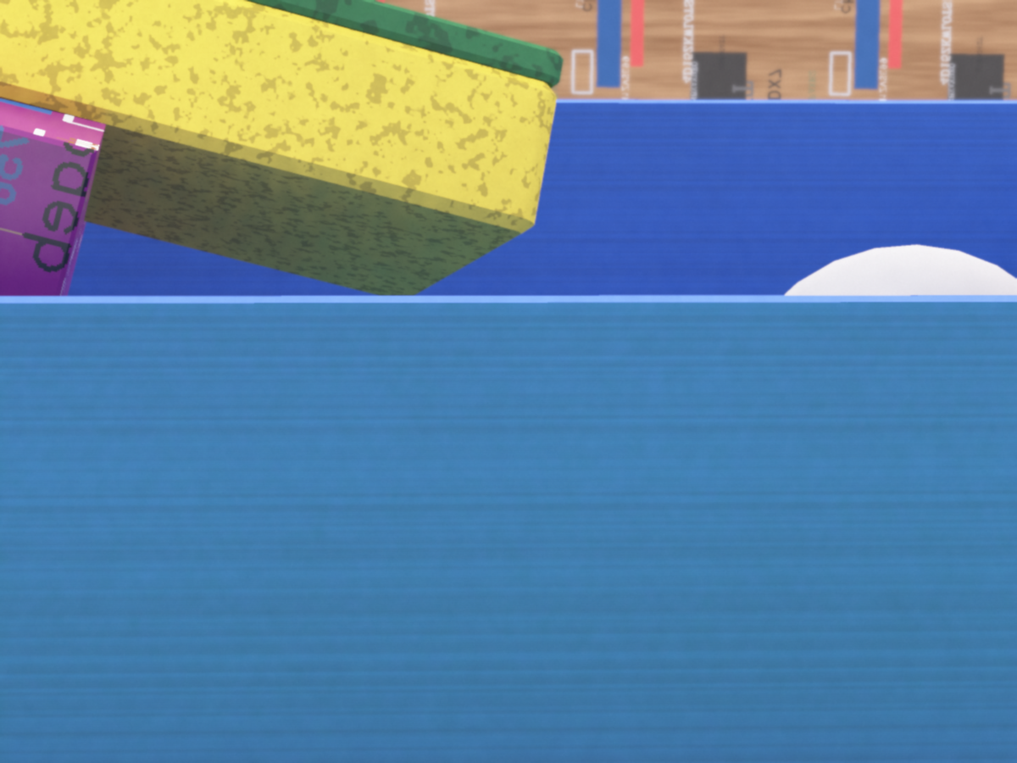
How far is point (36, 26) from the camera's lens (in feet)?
2.164

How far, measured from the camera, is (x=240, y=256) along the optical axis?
73.8 centimetres

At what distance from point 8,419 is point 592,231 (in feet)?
1.031

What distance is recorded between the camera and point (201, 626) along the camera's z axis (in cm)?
58.8

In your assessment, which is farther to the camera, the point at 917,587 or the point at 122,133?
the point at 122,133

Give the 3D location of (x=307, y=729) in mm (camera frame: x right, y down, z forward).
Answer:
(-30, 52, 592)

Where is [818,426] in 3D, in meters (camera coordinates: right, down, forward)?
(0.046, 0.007, 0.589)

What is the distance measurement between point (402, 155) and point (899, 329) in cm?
12.3

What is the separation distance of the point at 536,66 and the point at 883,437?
0.128m

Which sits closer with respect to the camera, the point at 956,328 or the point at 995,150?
the point at 956,328

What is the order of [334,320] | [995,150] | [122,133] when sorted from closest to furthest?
[334,320] < [122,133] < [995,150]

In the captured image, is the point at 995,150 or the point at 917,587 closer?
the point at 917,587

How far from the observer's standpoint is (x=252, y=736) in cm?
59.1

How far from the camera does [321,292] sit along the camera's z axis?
87.7 cm

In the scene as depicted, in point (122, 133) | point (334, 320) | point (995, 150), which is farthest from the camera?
point (995, 150)

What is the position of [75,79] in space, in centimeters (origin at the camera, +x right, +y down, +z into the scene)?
(-7.3, -5.1, 66.1)

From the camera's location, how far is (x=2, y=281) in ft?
2.057

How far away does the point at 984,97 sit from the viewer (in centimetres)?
431.9

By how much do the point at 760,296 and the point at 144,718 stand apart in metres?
0.112

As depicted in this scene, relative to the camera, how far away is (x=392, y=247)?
711 mm

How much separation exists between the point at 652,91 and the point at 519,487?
3.741 meters

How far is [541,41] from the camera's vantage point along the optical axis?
4.298 metres
